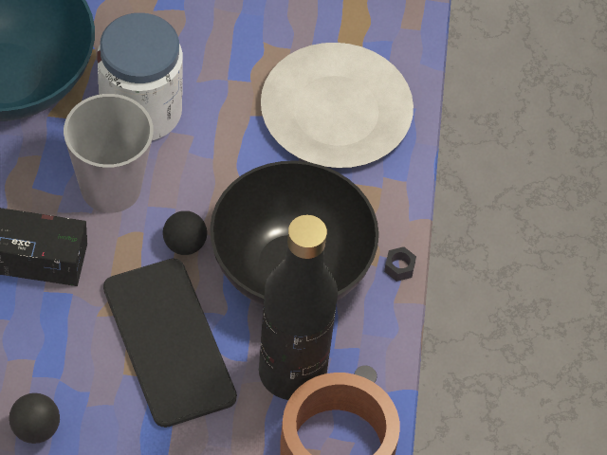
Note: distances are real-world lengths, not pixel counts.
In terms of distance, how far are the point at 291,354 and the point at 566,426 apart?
2.776 feet

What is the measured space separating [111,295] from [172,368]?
0.09m

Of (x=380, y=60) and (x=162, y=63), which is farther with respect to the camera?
(x=380, y=60)

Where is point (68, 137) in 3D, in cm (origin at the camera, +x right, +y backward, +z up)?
(-20.7, -186.8, 7.9)

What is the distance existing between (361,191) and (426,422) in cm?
70.2

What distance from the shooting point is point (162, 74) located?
74.51 inches

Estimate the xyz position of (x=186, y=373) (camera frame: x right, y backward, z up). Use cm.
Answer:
(-10.2, -183.8, -12.6)

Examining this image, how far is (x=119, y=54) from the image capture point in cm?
189.1

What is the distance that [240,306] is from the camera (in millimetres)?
1885

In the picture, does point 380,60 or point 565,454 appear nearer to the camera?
point 380,60

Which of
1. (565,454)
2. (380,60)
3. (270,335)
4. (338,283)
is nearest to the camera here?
(270,335)

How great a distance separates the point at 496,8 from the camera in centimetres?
286.7

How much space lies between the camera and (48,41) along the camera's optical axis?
2.01 m

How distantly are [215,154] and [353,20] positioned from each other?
0.21 meters

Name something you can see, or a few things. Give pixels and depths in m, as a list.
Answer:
- ball (185, 232): 1.879 m
- bottle (298, 312): 1.715 m

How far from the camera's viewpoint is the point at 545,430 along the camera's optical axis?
8.308 ft

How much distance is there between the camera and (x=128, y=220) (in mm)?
1926

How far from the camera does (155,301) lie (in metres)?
1.87
